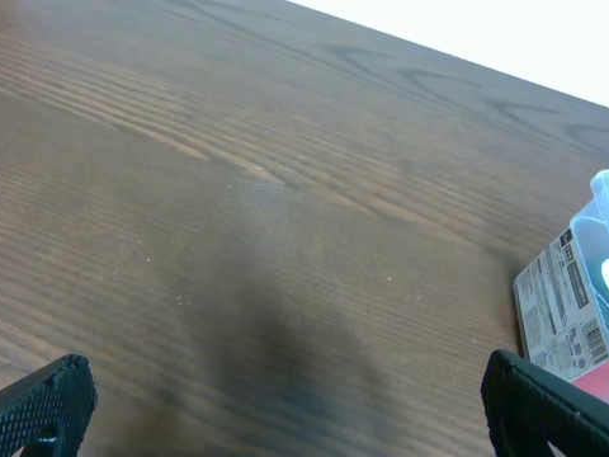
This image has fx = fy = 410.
How much more forward travel do the fingers need to be level with the container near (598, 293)? [centimeters] Reply in plain English. 10.4 centimetres or so.
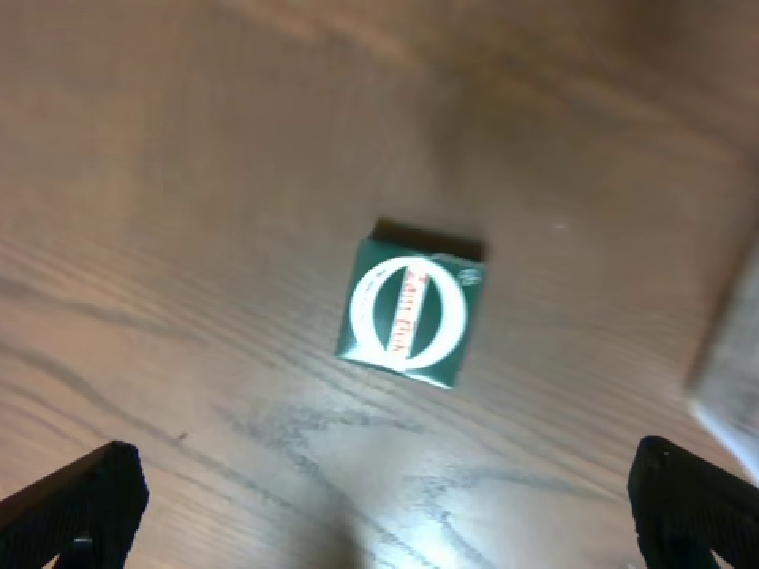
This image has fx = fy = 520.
How much more forward travel do the fingers need to be level with the small green Zam-Buk box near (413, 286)? [centimeters] Reply in plain English. 15.6 centimetres or so.
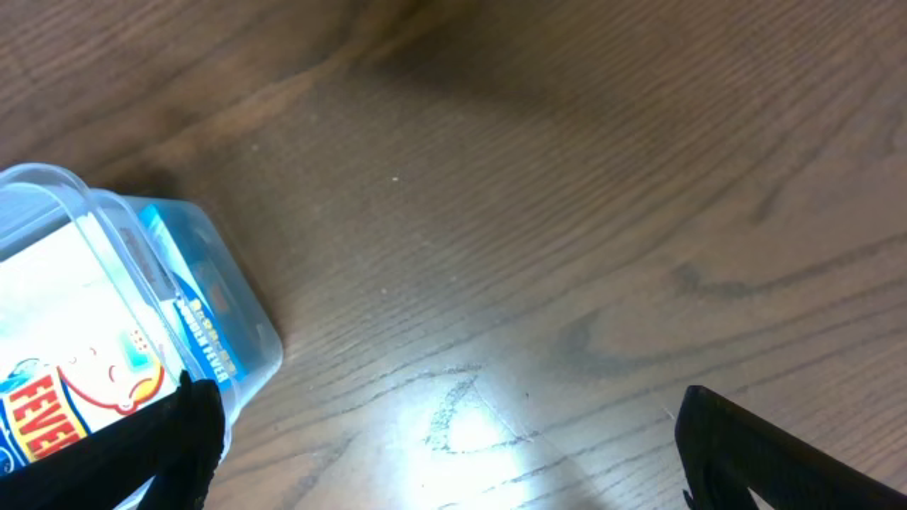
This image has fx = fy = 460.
How much more forward travel do the fingers need to be level with the container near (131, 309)? [centimeters] Reply in plain English. 9.1 centimetres or so.
